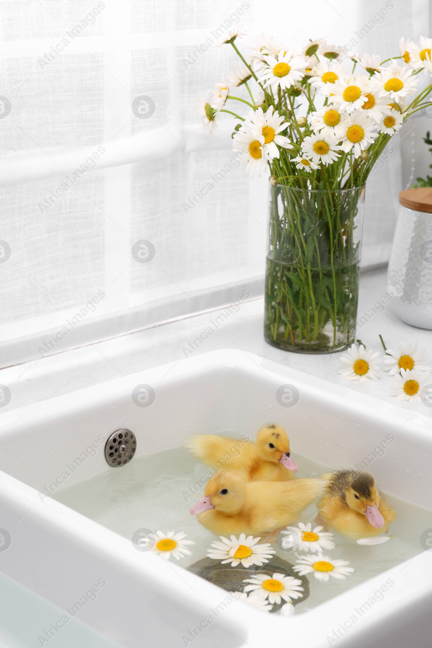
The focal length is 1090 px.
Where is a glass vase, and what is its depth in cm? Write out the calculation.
Pixel: (313, 269)
Edges: (307, 352), (319, 190)
Size in the image = sqrt((319 - 307)^2 + (352 - 190)^2) = 162 px
Real size: about 18.6 cm
Distance = focal length * real size / size in the image = 1090 * 18.6 / 162 = 125.1 cm
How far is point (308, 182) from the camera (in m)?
1.22
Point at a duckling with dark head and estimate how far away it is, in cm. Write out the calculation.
Pixel: (355, 505)
Edges: (322, 477), (387, 531)
Size in the image = sqrt((387 - 322)^2 + (531 - 477)^2) = 85 px
Real size: about 8.2 cm
Distance = focal length * real size / size in the image = 1090 * 8.2 / 85 = 105.2 cm
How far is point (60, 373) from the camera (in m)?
1.24
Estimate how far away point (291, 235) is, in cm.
123.8
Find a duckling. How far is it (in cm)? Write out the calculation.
Pixel: (252, 503)
Edges: (190, 510), (321, 494)
Size in the image = sqrt((321 - 190)^2 + (510 - 494)^2) = 132 px
Real size: about 12.8 cm
Distance = focal length * real size / size in the image = 1090 * 12.8 / 132 = 105.7 cm
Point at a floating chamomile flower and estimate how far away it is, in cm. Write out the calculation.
Pixel: (241, 551)
Edges: (208, 549), (275, 552)
Size in the image = sqrt((275 - 208)^2 + (552 - 549)^2) = 67 px
Real size: about 6.3 cm
Distance = focal length * real size / size in the image = 1090 * 6.3 / 67 = 102.5 cm
